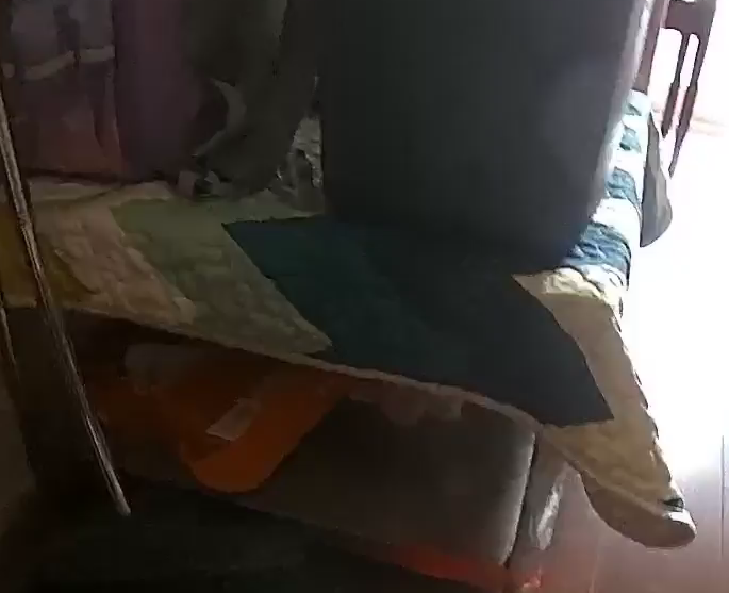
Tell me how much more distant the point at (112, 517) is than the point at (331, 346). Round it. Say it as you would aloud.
twelve centimetres

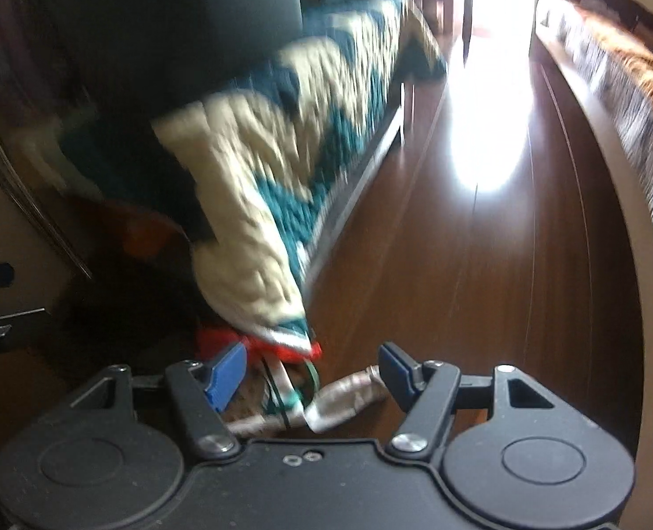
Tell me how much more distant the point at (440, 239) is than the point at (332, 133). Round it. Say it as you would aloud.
twenty-eight centimetres

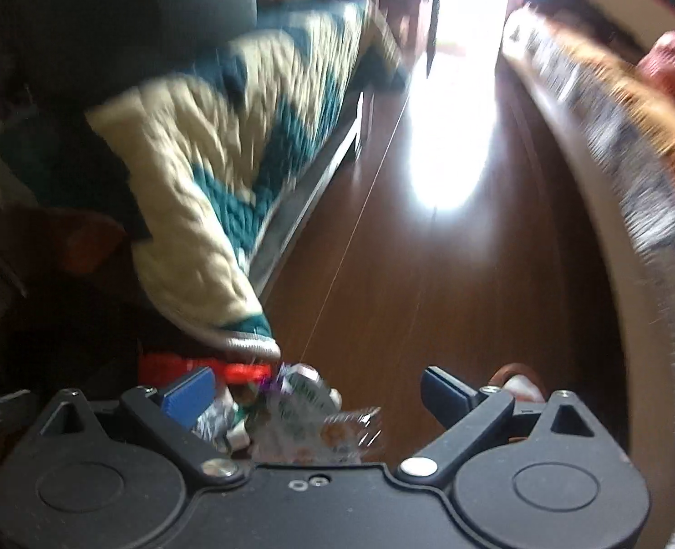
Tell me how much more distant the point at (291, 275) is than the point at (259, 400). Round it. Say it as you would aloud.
nineteen centimetres

